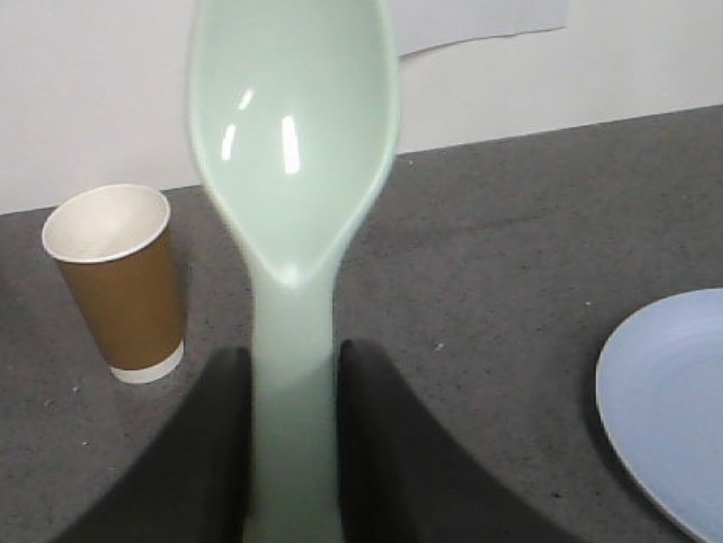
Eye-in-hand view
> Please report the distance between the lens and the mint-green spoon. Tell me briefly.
12.6 cm or so.
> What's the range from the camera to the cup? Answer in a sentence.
It's about 50.0 cm away.
